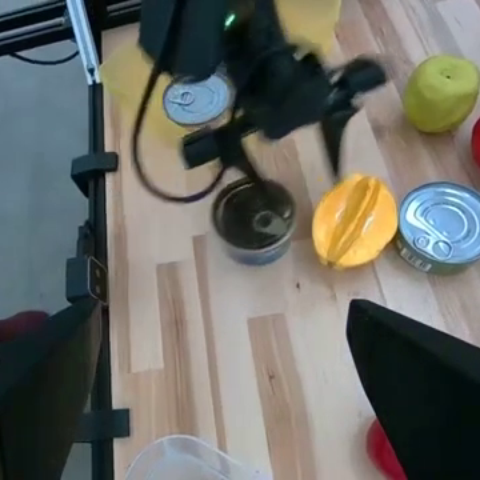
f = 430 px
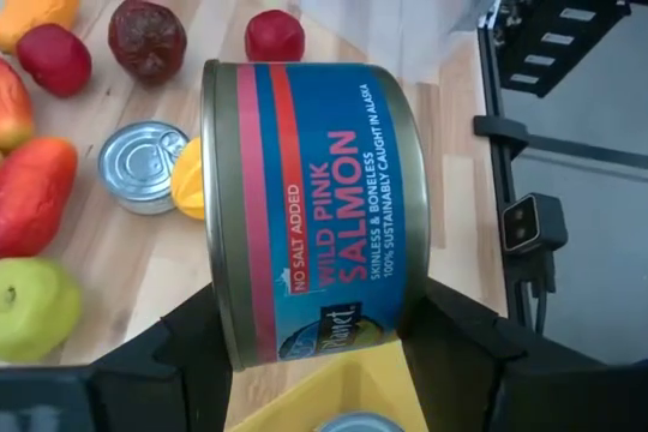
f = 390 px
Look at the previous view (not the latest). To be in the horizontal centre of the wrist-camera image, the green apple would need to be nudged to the left.
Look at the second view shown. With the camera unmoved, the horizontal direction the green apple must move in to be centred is right.
